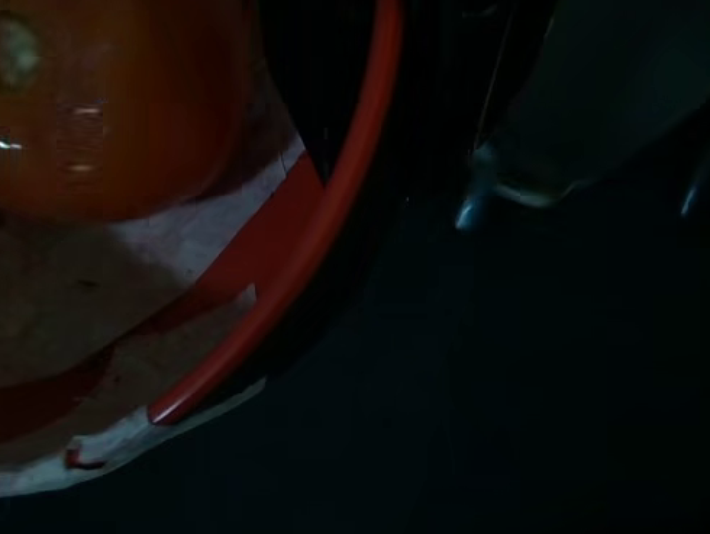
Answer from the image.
Q: Which one's further back, the orange round fruit seen at (58,61) or the point at (116,256)? Not visible? Then just say "null".
A: the point at (116,256)
Q: Straight-line distance, the point at (400,35) to the point at (120,64) (millimetres)?
A: 54 mm
Q: Give me the depth of the point at (32,452). Measure in millimetres.
A: 77 mm
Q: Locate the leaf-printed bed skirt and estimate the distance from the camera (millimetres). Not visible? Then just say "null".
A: null
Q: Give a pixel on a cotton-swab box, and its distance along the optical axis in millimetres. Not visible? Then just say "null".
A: null
